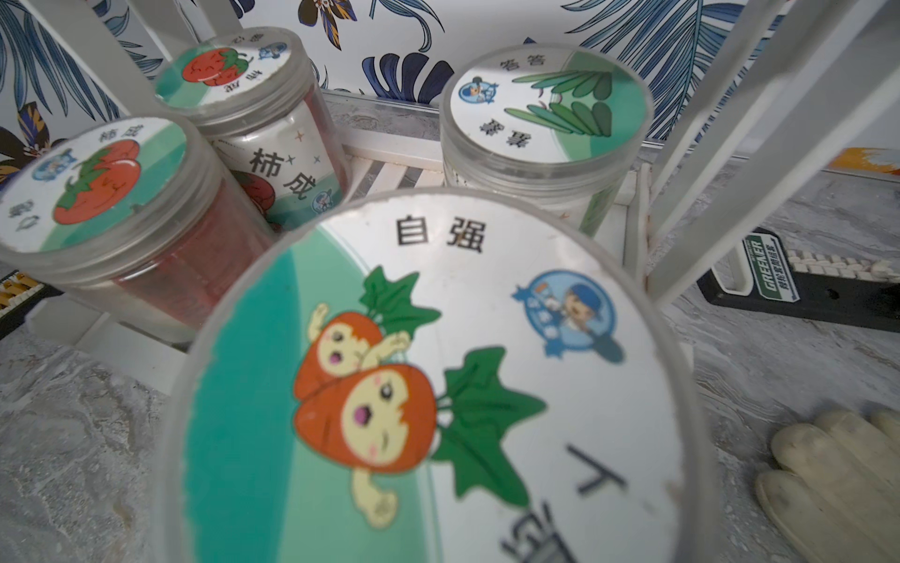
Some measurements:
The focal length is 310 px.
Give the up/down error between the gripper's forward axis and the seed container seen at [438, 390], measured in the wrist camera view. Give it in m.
0.039 metres up.

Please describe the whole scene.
Round plastic jars with cartoon fruit and vegetable labels and Chinese writing sit in and around a white rack on a grey marble-patterned surface. Behind them is a white wall covering with blue leaves and flowers. At the right are a dark tool with a green label and a cream-colored object with rounded, finger-like lobes.

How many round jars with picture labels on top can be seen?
Four jars

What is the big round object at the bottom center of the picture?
It is the top of a clear plastic jar, with a label showing orange cartoon vegetables with green leaves.

